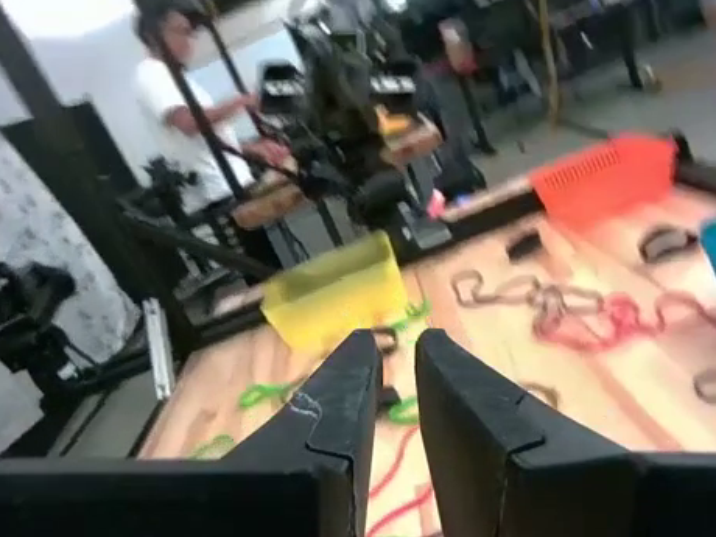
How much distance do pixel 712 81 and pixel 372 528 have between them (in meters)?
4.268

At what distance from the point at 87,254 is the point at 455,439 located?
3.666 meters

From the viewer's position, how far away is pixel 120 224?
2.348 ft

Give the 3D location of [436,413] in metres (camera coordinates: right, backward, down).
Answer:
(0.014, -0.087, 0.025)

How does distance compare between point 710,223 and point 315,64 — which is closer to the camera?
point 710,223

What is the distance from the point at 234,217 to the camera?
1.773 m

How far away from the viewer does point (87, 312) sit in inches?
121.95

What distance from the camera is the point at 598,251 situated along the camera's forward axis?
573mm

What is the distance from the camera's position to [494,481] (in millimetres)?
65

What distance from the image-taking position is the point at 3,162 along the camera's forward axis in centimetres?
279.1

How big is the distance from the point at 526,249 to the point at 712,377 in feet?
0.967

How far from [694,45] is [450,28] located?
7.304ft

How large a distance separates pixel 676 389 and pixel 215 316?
66.3cm

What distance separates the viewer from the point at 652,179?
61.8 cm

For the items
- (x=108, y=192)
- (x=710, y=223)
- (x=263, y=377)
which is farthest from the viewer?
(x=108, y=192)

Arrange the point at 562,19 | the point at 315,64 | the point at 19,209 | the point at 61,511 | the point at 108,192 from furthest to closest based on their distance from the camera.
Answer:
1. the point at 562,19
2. the point at 19,209
3. the point at 108,192
4. the point at 315,64
5. the point at 61,511

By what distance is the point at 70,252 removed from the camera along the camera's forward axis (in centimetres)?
310.8

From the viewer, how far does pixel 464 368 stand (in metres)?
0.085

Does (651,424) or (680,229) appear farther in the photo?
(680,229)

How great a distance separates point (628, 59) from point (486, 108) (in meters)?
1.132

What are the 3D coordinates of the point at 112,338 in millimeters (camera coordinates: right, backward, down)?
(-1589, -3264, 454)

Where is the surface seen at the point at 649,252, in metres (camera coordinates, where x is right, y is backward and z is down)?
(0.299, -0.518, -0.016)

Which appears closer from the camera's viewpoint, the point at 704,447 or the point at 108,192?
the point at 704,447
